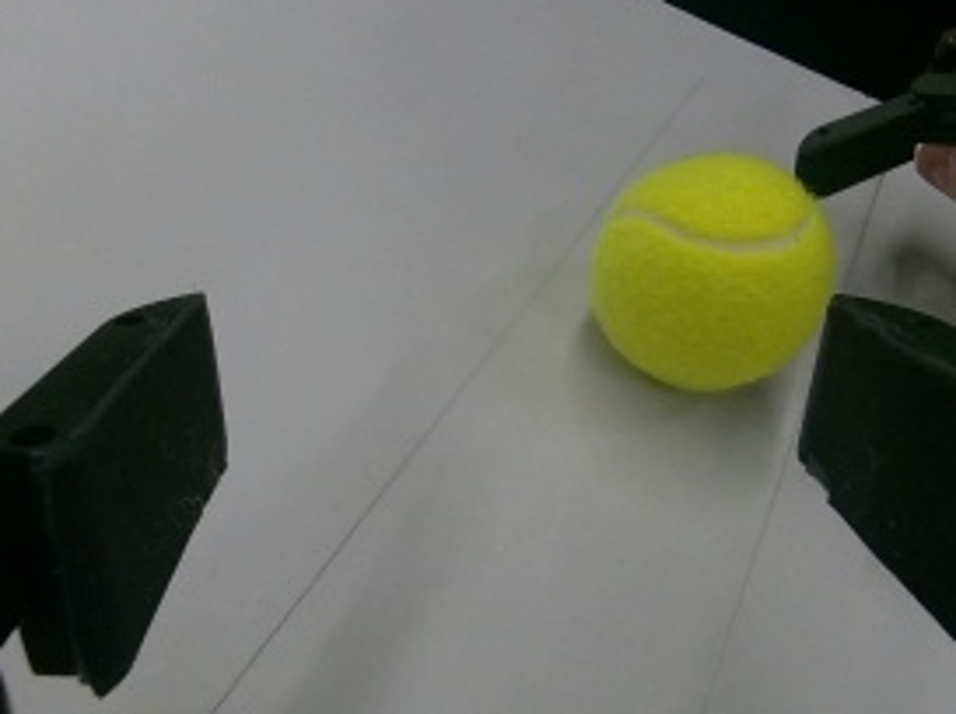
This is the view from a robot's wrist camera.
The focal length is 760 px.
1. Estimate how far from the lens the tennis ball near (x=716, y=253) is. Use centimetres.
around 18.9 centimetres
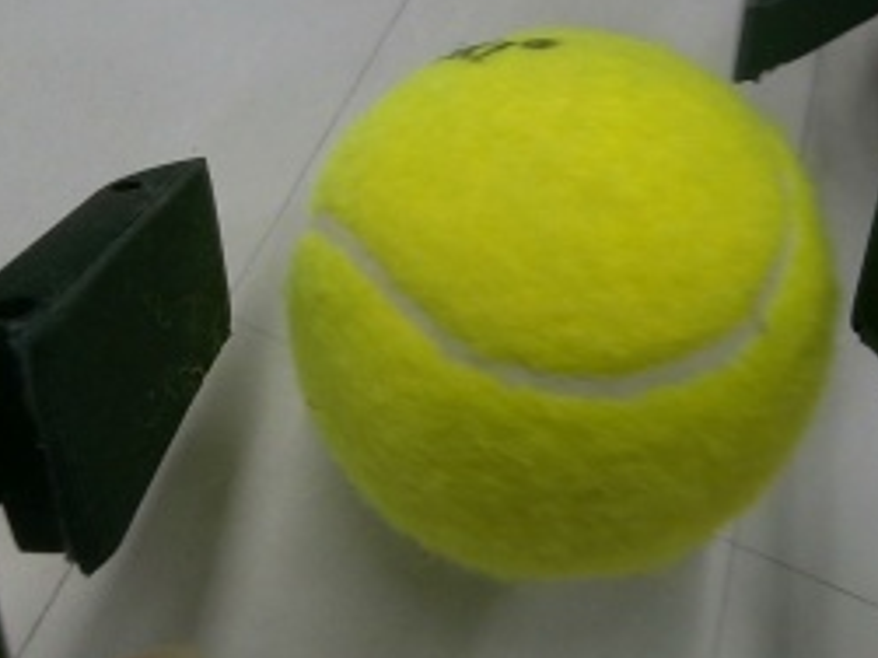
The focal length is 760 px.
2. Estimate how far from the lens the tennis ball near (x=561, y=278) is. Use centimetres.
around 6.8 centimetres
